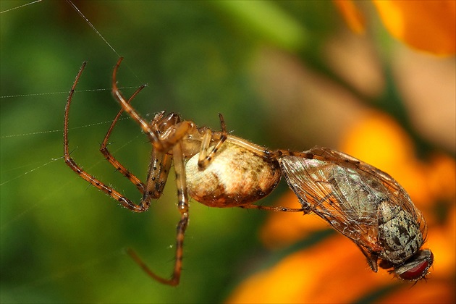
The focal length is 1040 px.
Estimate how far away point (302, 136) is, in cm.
9.2
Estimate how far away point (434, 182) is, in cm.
7.7
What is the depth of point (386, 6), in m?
0.067
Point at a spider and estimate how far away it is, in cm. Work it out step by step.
Position in the image: (194, 168)
Endpoints: (64, 135), (302, 209)
Apparent span = √((302 - 64)² + (209 - 135)²) = 249 px
Physical span ≈ 1.8 cm
Distance = focal length · physical span / apparent span = 1040 · 1.8 / 249 = 7.5 cm
